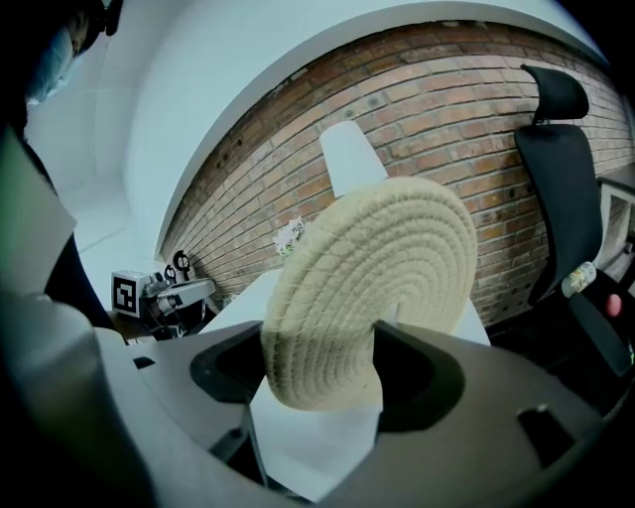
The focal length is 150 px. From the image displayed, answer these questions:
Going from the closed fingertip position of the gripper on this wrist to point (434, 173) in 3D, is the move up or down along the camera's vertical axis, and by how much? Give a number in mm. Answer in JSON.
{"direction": "up", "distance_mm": 297}

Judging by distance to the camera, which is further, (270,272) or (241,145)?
(270,272)

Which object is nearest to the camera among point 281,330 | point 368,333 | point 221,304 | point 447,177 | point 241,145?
point 281,330

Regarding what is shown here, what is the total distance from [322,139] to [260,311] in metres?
0.544

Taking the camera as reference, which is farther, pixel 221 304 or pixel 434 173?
pixel 221 304

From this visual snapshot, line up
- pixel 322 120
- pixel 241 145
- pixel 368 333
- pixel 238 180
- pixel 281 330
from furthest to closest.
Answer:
pixel 238 180
pixel 241 145
pixel 322 120
pixel 368 333
pixel 281 330

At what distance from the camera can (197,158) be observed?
54.0cm

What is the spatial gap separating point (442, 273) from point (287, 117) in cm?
65.7

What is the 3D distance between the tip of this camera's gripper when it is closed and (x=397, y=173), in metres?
0.504

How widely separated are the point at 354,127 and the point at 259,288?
26.96 inches

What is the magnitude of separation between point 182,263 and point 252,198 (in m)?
1.093

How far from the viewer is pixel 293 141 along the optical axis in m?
0.482

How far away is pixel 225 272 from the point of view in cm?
103.2

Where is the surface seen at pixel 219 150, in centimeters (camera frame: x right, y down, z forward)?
(-51.2, -50.9, 59.4)

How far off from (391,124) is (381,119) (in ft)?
0.114

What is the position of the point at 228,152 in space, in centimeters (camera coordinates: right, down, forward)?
(-44.5, -47.6, 58.4)

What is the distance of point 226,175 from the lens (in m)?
0.648

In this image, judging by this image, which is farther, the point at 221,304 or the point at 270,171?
the point at 221,304

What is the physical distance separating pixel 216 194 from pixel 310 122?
0.644 m

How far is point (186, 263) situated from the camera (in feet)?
3.762

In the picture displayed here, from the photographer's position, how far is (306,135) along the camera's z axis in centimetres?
45.9

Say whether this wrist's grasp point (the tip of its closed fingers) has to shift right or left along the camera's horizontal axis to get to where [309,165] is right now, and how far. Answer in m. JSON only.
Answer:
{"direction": "left", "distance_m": 0.035}

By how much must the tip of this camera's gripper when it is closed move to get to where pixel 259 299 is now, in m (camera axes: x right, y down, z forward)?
(-0.226, 0.133, 0.428)

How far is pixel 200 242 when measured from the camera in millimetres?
1005

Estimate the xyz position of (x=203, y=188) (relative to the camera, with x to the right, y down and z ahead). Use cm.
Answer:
(-71.5, -38.2, 74.5)

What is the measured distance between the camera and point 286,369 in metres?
0.068

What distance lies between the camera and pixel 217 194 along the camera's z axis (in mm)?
727
